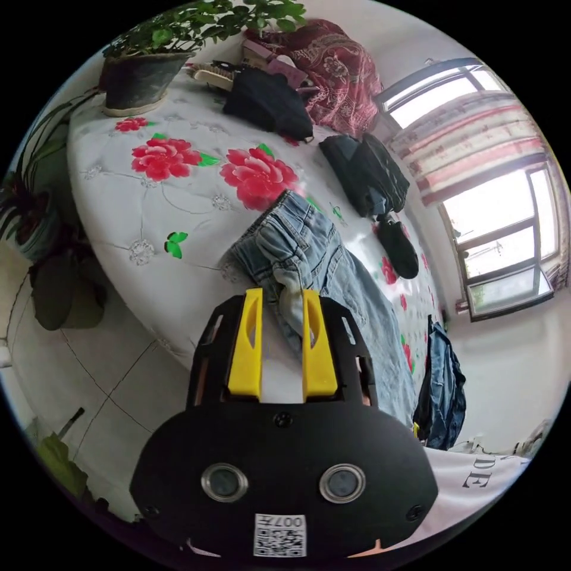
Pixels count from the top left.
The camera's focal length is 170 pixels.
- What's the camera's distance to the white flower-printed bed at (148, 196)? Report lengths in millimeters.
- Approx. 155 millimeters
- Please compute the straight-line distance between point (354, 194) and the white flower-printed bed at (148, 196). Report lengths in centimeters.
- Approx. 54.1 centimeters
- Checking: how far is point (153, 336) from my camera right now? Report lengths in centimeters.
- Approx. 14.0 centimeters
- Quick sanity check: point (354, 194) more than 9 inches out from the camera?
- Yes
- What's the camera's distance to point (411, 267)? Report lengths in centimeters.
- Approx. 56.1 centimeters
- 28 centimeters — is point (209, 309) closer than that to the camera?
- Yes
